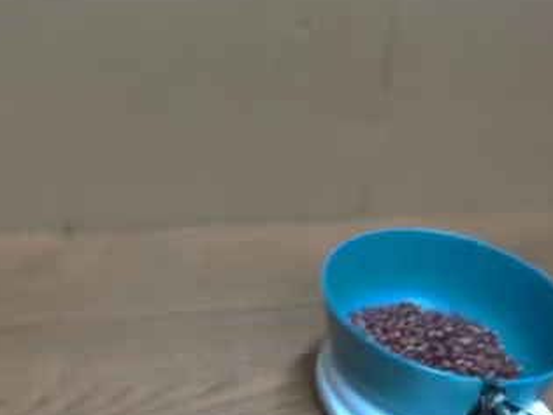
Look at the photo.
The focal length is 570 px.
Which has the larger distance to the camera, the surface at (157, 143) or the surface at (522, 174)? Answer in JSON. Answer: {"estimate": "surface at (522, 174)"}
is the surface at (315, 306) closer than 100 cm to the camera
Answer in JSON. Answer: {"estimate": true}
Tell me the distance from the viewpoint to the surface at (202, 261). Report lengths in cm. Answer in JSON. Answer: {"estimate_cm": 59.2}
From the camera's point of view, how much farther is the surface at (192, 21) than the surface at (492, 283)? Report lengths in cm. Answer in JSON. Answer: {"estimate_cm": 9.6}
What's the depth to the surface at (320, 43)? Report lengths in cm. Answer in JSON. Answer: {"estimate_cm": 60.7}
